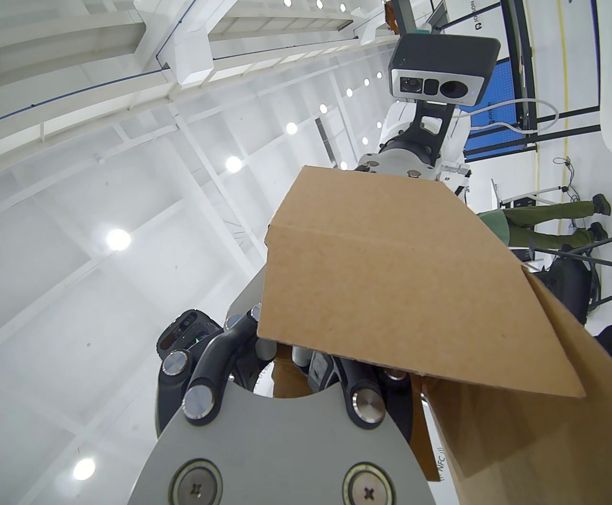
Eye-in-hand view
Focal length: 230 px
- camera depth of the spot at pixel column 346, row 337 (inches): 2.2
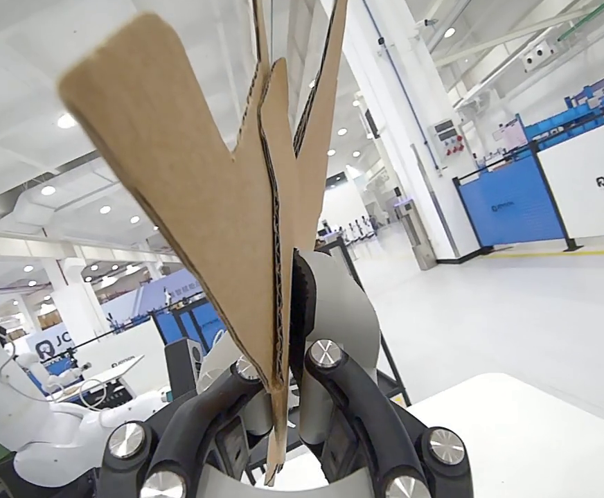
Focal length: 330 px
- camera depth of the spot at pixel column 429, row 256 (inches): 174.1
